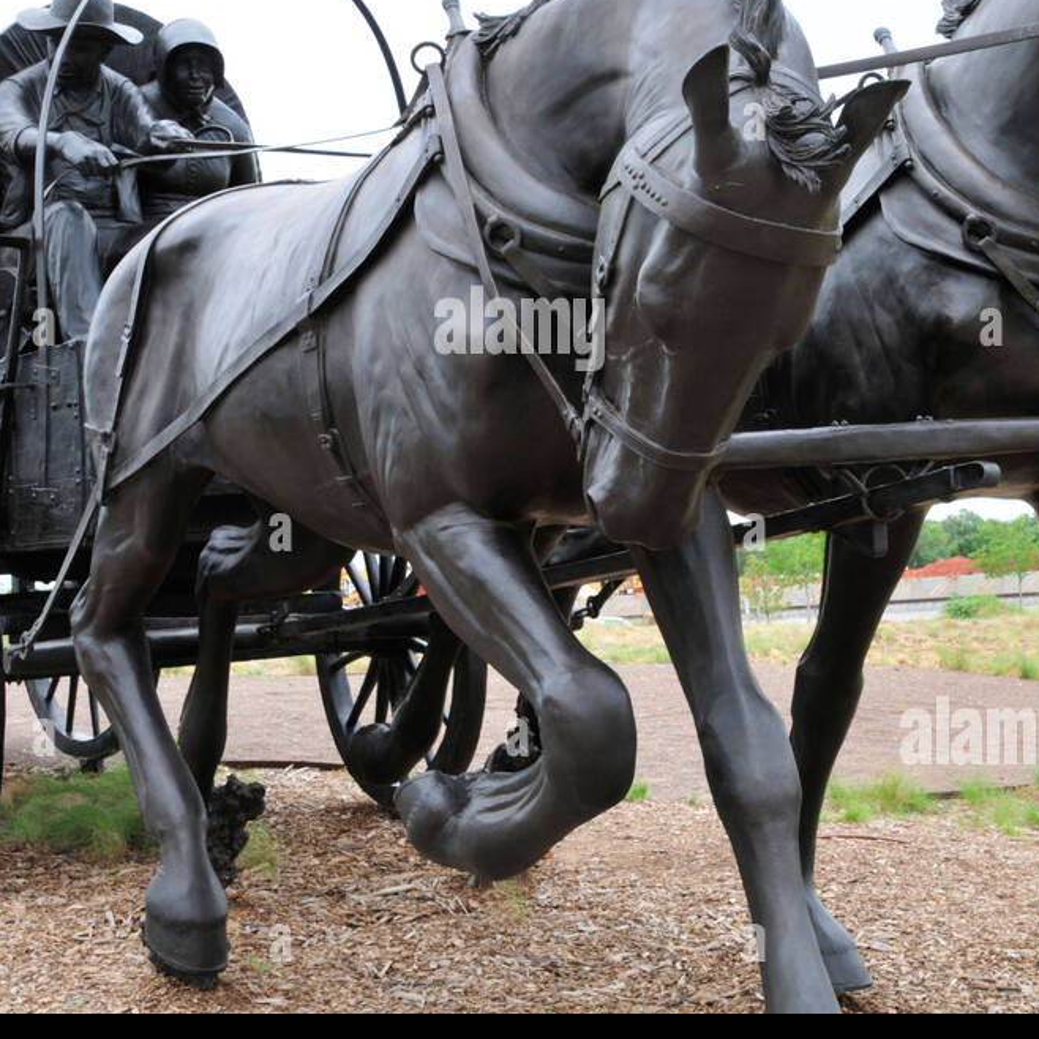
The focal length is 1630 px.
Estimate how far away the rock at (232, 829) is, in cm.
534.8
